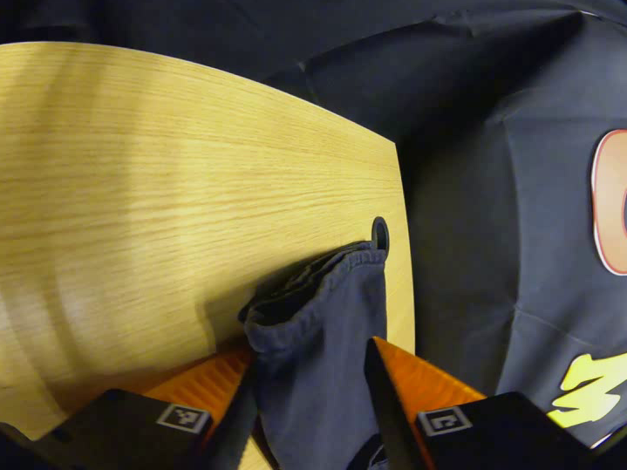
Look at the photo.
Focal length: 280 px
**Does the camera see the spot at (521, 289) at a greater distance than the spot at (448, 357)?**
Nope.

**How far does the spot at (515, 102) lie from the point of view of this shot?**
27.9 cm.

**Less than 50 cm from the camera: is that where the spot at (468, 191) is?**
Yep.

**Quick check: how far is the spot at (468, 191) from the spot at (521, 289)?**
19.6 cm.

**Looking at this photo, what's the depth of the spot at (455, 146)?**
35.3 cm.

